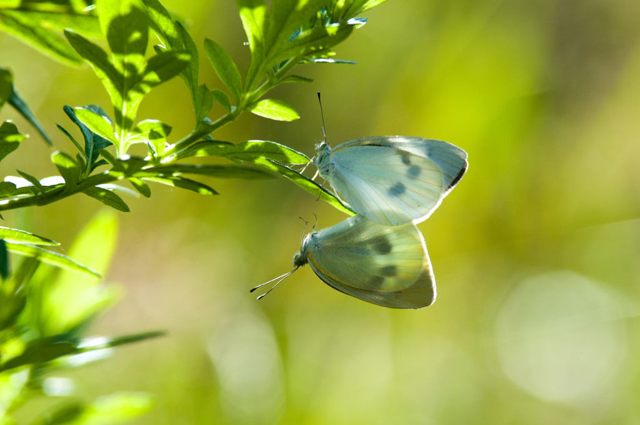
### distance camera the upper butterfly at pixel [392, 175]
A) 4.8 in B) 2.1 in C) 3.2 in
A) 4.8 in

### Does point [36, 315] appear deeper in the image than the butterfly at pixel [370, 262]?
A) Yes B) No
B) No

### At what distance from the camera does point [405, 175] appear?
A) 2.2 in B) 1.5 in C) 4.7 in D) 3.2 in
C) 4.7 in

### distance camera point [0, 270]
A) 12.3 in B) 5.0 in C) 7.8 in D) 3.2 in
D) 3.2 in

